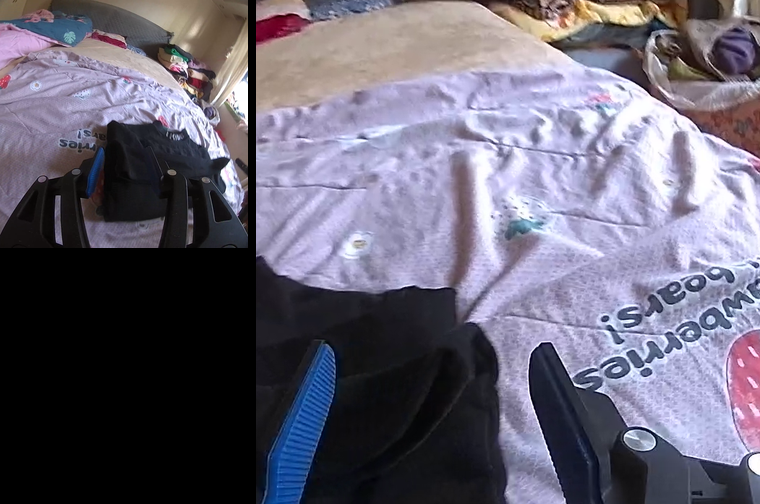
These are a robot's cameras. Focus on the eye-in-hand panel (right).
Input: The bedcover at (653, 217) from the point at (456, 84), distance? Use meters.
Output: That's roughly 0.358 meters.
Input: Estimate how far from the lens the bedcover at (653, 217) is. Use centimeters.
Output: Roughly 36.0 centimeters.
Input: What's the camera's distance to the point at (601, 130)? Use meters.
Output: 0.491 meters from the camera.
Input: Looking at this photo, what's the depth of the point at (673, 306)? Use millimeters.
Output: I'd say 283 millimeters.
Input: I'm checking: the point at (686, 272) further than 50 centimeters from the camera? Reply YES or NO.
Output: NO
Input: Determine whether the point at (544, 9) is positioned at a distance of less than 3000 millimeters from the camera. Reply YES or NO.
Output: YES
